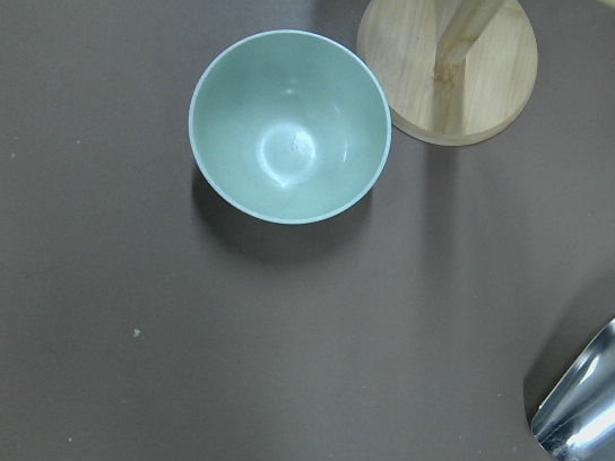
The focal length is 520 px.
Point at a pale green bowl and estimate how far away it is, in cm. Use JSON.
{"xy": [291, 116], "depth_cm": 39.6}
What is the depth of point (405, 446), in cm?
39.0
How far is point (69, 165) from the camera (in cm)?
38.1
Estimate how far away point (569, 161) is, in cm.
43.3
